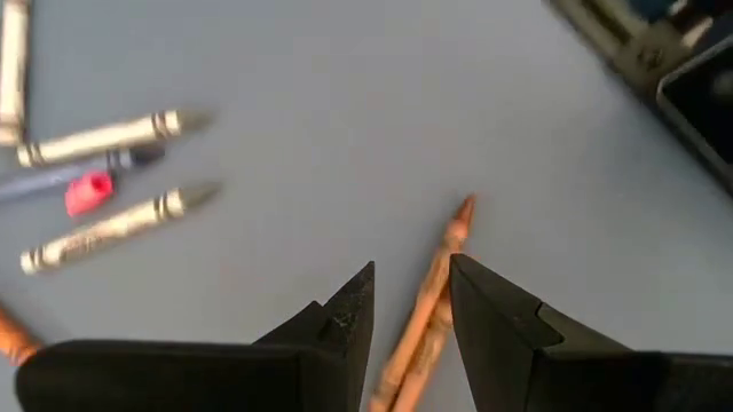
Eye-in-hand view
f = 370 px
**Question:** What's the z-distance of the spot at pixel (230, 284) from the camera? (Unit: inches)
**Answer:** Approximately 6.1 inches

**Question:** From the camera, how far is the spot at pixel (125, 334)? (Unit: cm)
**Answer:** Approximately 15.7 centimetres

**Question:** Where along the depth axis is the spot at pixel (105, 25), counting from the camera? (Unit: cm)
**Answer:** Approximately 17.3 centimetres

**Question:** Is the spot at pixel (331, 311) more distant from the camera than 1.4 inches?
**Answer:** Yes

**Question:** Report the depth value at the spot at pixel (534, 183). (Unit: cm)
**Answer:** Approximately 14.5 centimetres

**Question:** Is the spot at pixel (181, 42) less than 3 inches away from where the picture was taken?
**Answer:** No

